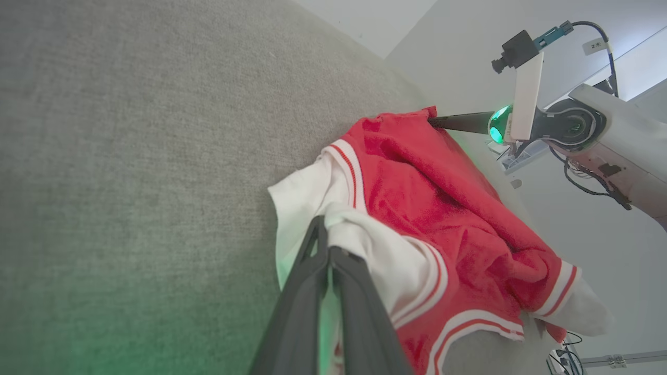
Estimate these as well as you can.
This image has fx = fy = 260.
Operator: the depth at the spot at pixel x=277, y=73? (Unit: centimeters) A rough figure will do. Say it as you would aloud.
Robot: seventeen centimetres
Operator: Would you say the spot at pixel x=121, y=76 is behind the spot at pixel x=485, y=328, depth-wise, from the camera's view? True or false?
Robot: false
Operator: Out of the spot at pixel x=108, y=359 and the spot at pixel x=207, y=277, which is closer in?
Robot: the spot at pixel x=108, y=359
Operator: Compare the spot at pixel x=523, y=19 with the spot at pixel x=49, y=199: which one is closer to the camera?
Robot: the spot at pixel x=49, y=199
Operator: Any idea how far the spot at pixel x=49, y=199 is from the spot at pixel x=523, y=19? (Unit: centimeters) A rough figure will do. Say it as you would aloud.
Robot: one hundred one centimetres
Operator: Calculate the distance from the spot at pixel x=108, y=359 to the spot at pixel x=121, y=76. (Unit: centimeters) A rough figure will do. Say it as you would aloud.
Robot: eleven centimetres
